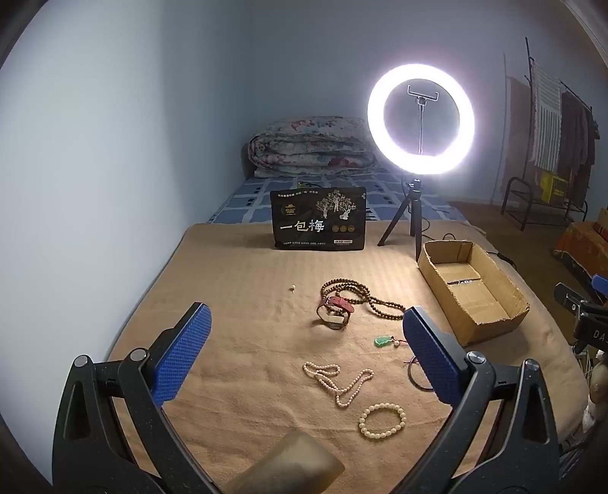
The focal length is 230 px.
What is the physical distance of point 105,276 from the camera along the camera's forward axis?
1.103ft

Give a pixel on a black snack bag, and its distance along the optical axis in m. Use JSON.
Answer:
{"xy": [318, 219], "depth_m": 0.592}

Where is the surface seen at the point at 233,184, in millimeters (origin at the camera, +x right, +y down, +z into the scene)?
(-354, -273, 1112)

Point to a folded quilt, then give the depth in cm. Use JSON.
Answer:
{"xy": [312, 148], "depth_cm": 120.5}

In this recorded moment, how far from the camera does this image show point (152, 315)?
1.303 feet

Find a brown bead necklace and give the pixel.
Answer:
[365, 296]

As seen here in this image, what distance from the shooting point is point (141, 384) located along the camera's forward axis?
1.96 inches

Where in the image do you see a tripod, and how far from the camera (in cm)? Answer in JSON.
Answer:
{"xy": [415, 212], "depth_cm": 53.9}

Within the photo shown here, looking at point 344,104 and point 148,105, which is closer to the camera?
point 148,105

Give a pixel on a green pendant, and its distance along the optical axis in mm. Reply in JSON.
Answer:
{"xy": [382, 341], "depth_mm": 355}

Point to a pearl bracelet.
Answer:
(382, 417)

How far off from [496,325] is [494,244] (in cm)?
133.8

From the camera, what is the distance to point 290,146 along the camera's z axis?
1.19 m

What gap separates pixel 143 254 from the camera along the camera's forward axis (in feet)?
1.54

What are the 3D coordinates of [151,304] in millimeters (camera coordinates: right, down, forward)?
(-337, 143, 421)

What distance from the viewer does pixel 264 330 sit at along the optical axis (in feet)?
1.27

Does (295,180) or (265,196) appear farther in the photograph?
(295,180)

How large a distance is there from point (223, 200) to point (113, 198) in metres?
0.64

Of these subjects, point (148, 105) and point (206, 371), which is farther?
point (148, 105)

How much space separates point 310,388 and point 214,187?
2.720 ft

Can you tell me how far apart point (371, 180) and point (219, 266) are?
3.113ft

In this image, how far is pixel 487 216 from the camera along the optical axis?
1573mm

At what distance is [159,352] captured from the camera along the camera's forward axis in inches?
2.66
